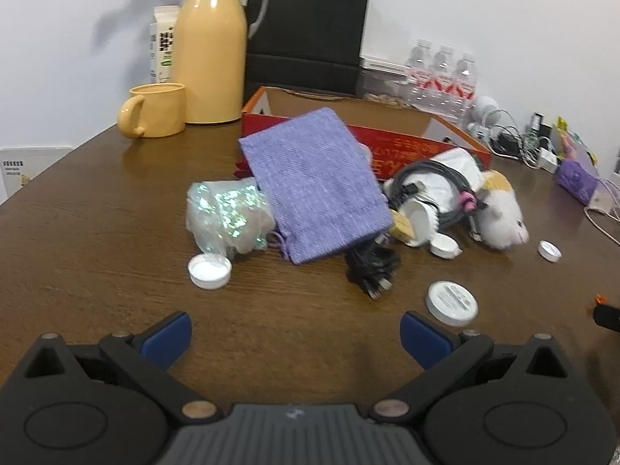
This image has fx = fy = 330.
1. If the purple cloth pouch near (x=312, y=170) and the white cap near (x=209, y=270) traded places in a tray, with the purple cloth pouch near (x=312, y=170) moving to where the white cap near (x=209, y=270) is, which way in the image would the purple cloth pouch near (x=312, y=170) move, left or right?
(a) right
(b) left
(b)
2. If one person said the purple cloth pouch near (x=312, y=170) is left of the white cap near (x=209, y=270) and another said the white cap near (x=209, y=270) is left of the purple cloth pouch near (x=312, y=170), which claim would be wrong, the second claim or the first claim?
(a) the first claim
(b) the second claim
(a)
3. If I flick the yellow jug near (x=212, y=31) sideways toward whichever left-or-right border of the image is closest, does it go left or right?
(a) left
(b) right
(a)
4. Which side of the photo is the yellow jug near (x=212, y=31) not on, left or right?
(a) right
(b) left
(a)
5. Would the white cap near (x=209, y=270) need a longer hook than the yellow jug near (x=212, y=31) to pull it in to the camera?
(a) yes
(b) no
(b)
